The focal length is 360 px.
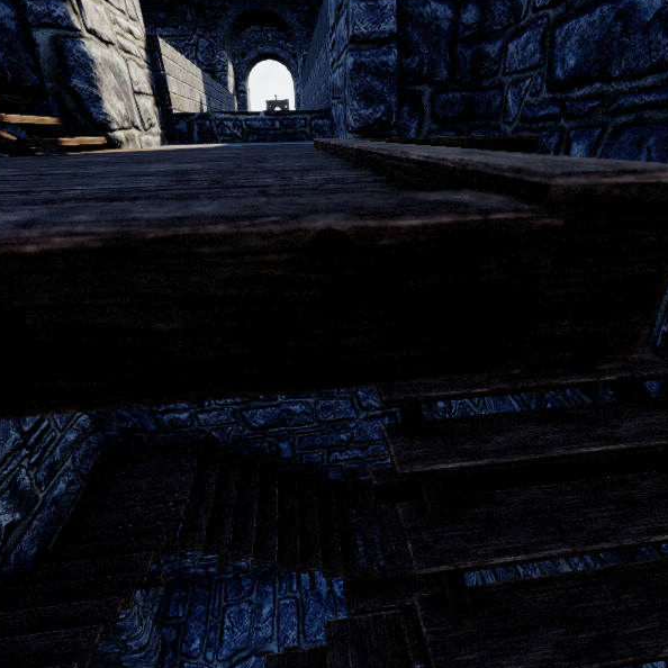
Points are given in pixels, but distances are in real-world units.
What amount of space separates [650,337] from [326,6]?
6.78 meters

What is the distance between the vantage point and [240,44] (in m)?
19.3

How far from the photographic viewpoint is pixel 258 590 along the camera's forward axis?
8.75m

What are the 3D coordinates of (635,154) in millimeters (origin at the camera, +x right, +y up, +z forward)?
(2116, 1259, 2522)

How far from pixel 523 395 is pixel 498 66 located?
369 cm

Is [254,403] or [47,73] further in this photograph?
[254,403]

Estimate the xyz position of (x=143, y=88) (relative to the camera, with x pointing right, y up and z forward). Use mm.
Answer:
(-2744, 3529, 5092)

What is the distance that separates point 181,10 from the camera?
12.5 meters

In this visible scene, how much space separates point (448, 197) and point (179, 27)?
17.4 m

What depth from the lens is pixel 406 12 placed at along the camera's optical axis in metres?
4.01

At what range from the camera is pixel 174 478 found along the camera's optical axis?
19.3ft

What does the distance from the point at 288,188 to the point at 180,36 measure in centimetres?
1687

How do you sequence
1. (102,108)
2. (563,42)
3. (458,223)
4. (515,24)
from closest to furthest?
(458,223), (563,42), (515,24), (102,108)

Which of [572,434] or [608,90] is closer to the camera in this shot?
[572,434]

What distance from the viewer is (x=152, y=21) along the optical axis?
41.2ft

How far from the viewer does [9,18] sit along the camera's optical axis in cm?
363

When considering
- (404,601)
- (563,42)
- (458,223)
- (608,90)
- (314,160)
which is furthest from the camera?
(404,601)

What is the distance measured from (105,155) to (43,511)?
479 cm

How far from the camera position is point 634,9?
2.44 meters

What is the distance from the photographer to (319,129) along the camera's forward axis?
6216mm

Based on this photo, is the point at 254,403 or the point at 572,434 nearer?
the point at 572,434

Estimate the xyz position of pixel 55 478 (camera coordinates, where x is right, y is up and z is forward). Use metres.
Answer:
(-3.93, -2.04, 5.08)

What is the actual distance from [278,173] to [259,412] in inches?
230
